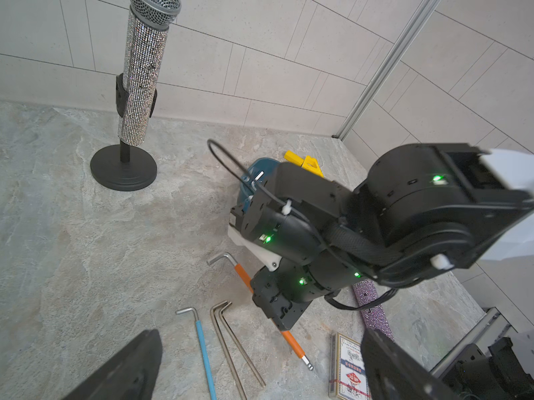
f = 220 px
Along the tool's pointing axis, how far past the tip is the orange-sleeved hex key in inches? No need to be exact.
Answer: 10
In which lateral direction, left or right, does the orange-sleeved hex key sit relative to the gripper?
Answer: left
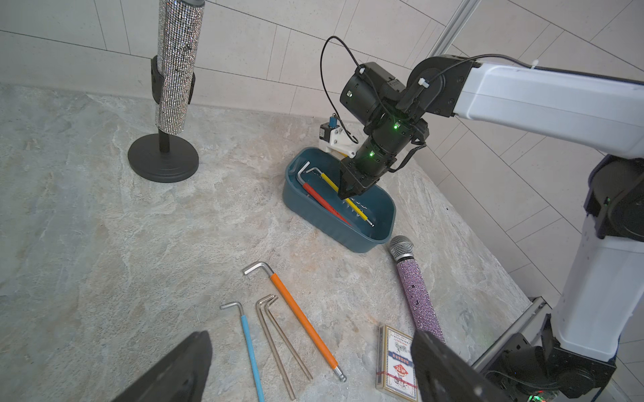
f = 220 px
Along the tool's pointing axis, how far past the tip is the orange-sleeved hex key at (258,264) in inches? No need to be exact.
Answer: 8
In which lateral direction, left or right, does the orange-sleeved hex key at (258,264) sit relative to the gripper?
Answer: left
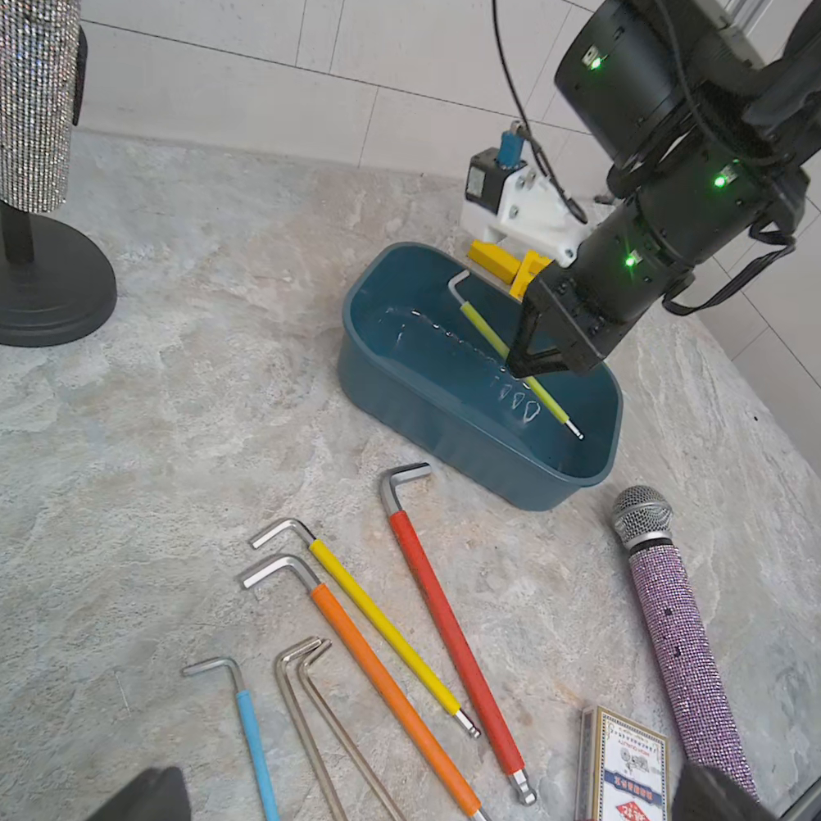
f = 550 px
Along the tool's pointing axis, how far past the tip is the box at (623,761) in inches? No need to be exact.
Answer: 7
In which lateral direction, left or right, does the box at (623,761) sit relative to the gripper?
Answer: right
